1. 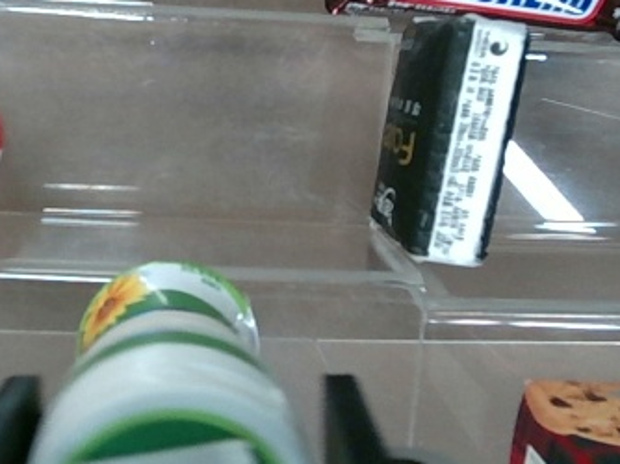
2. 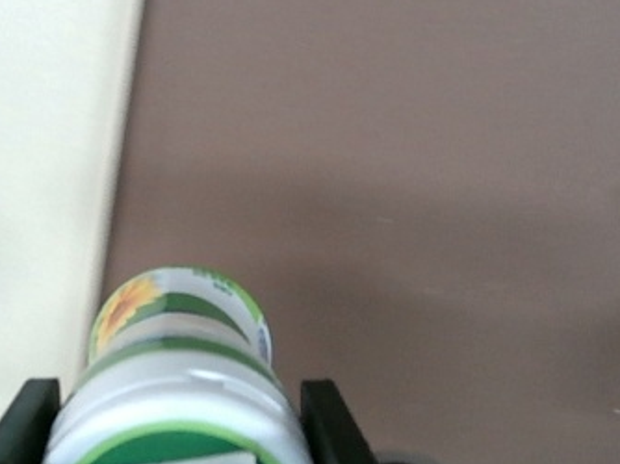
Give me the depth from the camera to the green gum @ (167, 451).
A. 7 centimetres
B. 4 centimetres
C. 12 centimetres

C.

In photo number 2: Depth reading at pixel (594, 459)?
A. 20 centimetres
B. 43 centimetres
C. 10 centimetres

B.

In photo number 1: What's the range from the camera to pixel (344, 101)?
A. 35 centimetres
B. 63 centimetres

A.

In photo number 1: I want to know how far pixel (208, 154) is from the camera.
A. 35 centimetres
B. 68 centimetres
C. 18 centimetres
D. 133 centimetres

A.

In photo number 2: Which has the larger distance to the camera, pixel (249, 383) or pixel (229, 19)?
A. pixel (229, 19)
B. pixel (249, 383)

A.

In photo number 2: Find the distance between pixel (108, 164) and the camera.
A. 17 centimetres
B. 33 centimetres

B.

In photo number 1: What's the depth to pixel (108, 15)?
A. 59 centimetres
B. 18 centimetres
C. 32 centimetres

C.

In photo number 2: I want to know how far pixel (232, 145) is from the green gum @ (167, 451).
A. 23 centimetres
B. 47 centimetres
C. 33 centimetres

A.

